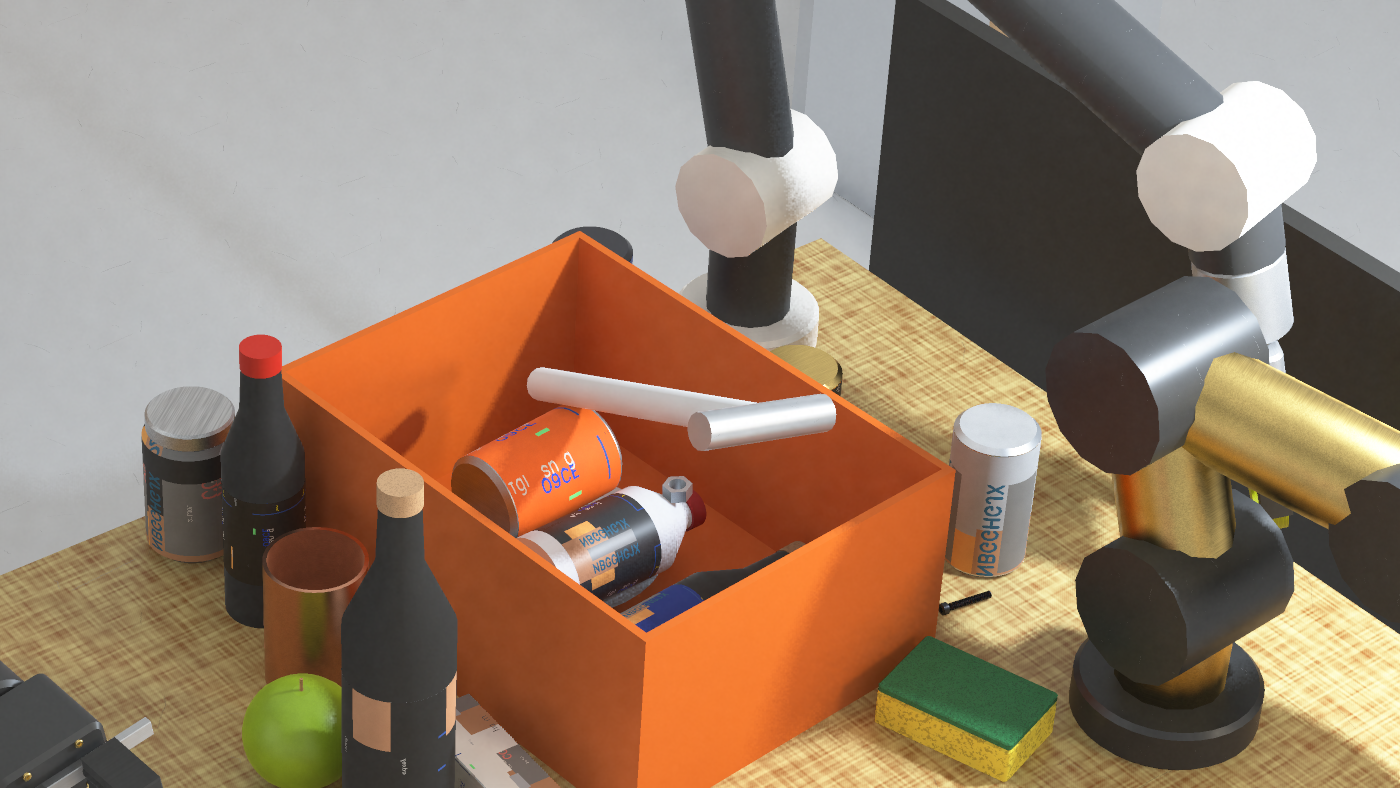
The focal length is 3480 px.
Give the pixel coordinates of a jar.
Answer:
[185, 472]

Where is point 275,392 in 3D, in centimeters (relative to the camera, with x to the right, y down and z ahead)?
(-29.9, -0.1, 245.2)

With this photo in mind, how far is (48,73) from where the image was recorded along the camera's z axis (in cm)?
442.2

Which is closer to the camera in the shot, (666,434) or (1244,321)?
(1244,321)

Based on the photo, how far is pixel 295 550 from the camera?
2484mm

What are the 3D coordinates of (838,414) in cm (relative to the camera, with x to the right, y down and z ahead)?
(10.1, 1.5, 253.5)

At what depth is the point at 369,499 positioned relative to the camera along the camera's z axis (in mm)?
2490

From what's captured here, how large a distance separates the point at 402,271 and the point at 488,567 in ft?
5.656

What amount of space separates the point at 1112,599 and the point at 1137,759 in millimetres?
123

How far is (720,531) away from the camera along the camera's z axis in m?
2.671

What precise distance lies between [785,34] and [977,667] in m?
2.212

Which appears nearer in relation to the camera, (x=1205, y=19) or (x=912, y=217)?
(x=912, y=217)

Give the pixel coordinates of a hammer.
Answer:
(688,408)

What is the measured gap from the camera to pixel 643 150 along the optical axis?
4.349 meters

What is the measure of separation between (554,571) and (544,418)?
235 millimetres

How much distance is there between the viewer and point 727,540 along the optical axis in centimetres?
266.3

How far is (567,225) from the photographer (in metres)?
4.198

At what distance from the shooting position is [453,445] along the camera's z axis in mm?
2701

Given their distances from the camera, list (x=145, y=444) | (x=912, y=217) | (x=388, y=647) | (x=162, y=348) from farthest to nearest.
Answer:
(x=162, y=348) > (x=912, y=217) > (x=145, y=444) > (x=388, y=647)
